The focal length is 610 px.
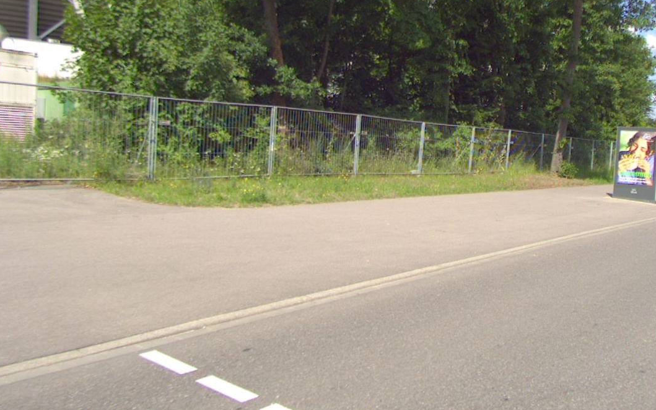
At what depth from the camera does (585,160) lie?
1366 inches

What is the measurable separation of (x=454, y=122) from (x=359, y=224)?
1810 cm

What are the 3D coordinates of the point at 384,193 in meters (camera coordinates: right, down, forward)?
(1.49, -0.29, 15.82)

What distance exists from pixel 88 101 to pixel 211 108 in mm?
2988

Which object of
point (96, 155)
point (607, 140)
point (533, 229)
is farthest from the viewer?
point (607, 140)

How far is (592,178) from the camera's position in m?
26.5

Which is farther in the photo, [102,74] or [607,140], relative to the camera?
[607,140]

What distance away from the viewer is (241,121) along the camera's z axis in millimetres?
21363

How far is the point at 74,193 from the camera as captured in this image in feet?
40.6

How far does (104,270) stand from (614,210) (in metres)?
13.3

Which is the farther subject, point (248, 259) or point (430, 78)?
point (430, 78)

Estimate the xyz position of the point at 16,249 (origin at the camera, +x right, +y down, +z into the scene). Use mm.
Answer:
(-3601, 489, 7597)

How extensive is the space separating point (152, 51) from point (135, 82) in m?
0.96

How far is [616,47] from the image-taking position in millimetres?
40632

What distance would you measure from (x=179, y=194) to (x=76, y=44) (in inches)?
259

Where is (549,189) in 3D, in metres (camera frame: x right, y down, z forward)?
(7.67, -0.50, 20.65)

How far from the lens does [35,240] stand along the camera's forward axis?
8113 millimetres

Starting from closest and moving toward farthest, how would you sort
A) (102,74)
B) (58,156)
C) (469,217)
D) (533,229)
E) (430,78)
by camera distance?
(533,229)
(469,217)
(58,156)
(102,74)
(430,78)

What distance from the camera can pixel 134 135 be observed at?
56.6 feet

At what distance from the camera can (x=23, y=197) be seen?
11.5 meters

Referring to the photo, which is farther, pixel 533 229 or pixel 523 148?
pixel 523 148

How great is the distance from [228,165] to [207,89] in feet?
6.75

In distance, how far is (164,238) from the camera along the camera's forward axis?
28.5ft
